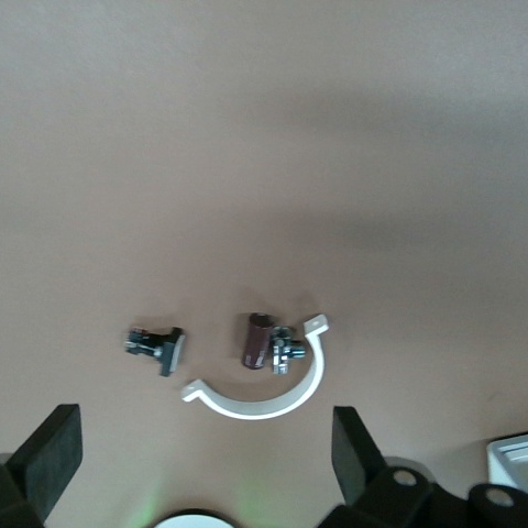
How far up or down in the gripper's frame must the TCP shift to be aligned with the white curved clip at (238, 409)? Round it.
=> 15 cm down.
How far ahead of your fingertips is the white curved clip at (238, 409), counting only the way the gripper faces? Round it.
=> 36 cm.
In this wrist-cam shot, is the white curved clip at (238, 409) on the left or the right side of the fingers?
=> Right.
